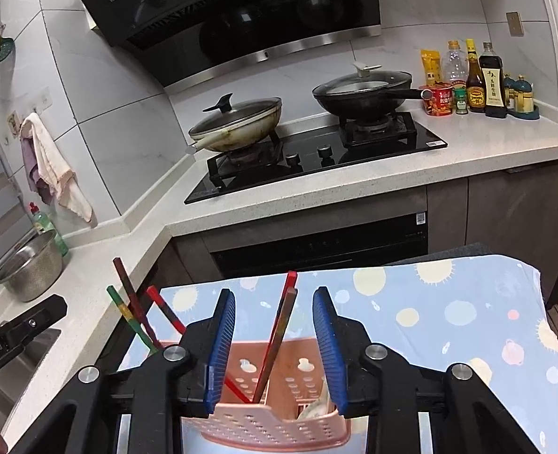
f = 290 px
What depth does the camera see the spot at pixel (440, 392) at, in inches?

2.5 inches

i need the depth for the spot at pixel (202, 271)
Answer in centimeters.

83.3 centimeters

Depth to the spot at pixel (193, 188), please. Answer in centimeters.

93.0 centimeters

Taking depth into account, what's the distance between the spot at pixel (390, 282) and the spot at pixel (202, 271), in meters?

0.573 meters

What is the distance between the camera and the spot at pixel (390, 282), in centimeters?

42.1 centimeters

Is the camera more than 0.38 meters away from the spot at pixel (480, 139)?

yes

